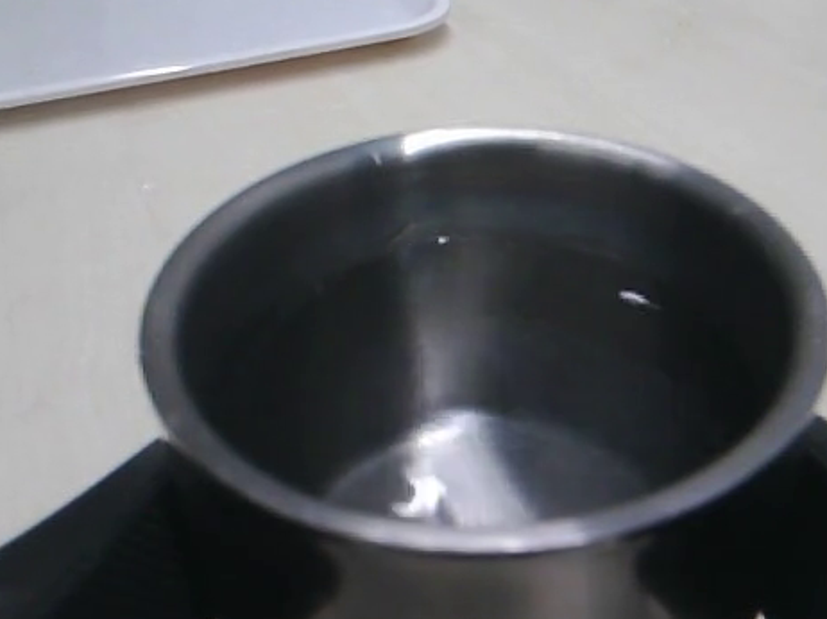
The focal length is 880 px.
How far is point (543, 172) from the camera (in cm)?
13.3
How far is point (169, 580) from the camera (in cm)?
9.9
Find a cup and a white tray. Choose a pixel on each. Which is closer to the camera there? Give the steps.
Cup: pixel (482, 381), depth ~ 14.9 cm
White tray: pixel (25, 20), depth ~ 39.8 cm
Depths: 14.9 < 39.8
Answer: cup
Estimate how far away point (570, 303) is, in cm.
14.1
